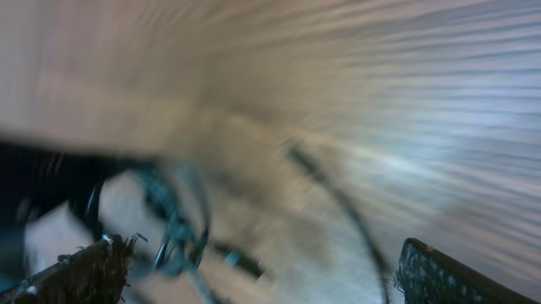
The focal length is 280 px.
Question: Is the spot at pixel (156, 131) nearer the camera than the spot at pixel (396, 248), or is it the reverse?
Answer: The spot at pixel (396, 248)

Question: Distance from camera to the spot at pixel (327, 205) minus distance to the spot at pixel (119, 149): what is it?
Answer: -21.1 cm

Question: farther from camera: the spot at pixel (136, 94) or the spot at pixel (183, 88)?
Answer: The spot at pixel (136, 94)

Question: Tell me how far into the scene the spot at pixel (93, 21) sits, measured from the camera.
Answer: 52.7 cm

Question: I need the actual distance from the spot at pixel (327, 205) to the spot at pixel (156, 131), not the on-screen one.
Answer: 26.5 cm

